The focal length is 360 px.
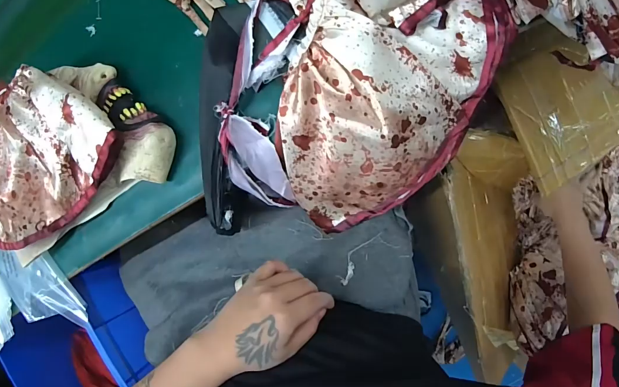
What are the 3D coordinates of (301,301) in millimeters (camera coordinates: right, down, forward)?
(-9, 100, 326)

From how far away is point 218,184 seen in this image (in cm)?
36.1

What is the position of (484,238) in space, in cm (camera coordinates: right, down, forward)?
(29.6, 8.2, 56.3)

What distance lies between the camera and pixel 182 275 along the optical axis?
48.6 centimetres

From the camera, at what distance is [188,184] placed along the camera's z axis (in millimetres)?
374

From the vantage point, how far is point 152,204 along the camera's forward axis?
1.257 feet

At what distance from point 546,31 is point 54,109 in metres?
0.717

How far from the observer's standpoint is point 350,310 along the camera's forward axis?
396mm

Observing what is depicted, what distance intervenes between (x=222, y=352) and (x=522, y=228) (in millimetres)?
667

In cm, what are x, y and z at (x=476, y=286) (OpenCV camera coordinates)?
(26.4, 15.4, 52.6)

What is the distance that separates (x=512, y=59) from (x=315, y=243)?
16.22 inches

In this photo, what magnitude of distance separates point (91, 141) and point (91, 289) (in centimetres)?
34.9

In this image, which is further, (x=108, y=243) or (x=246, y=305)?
(x=108, y=243)

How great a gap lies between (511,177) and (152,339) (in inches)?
27.97

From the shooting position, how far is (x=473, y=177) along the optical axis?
0.569 meters

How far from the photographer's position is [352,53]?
0.916ft

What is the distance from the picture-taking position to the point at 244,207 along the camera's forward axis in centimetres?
45.7

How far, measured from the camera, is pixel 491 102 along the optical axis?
522 millimetres

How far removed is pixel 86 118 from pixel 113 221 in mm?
139
